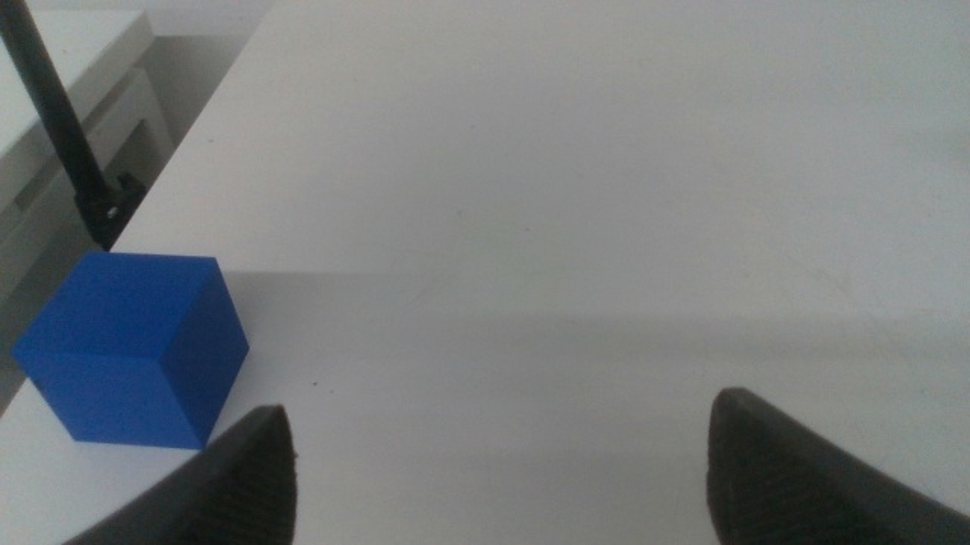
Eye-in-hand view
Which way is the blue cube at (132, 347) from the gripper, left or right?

Left.

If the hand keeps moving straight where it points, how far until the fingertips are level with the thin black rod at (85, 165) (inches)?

12.4 in.

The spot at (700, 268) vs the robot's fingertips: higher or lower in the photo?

Higher.

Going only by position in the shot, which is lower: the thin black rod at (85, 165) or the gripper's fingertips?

The gripper's fingertips.

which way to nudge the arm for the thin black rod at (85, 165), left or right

Left.

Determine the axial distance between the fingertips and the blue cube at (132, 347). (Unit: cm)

9.1 cm.

